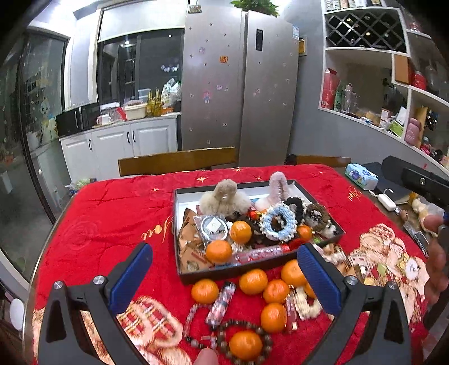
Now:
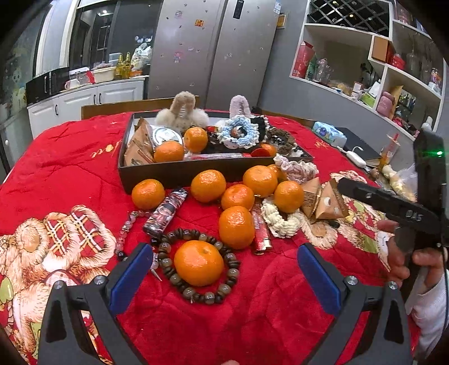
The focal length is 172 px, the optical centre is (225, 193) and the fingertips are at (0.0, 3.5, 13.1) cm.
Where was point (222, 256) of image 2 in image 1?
[261, 339]
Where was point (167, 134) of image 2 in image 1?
[213, 225]
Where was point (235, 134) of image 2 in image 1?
[275, 222]
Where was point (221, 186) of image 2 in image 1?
[263, 285]
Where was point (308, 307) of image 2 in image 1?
out of view
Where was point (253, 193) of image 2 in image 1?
[288, 286]
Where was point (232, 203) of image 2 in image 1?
[271, 300]
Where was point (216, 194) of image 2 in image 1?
[259, 291]
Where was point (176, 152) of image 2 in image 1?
[226, 254]
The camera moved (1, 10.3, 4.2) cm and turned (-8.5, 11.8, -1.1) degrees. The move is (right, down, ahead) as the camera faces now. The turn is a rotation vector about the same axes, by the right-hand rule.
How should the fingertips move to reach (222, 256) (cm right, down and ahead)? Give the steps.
Match in image 1: (261, 339)
Lens distortion: too large to triangulate
Depth ≈ 15.2 cm
Right of the camera ≈ -0.2 cm
Down from the camera ≈ 5.9 cm
From the fingertips = (right, down, depth) − fingertips = (-0.2, 5.9, 15.2) − (0.0, 3.5, 13.1) = (-0.2, 2.4, 2.1) cm
Is that point where the fingertips would close? no
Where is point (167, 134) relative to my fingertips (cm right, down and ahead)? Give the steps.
Match in image 1: (213, 225)
Lens distortion: too large to triangulate
Depth ≈ 24.9 cm
Right of the camera ≈ -9.2 cm
Down from the camera ≈ -9.2 cm
From the fingertips = (right, down, depth) − fingertips = (-9.2, -9.2, 24.9) − (0.0, 3.5, 13.1) = (-9.2, -12.7, 11.8) cm
Is that point where the fingertips would close? no
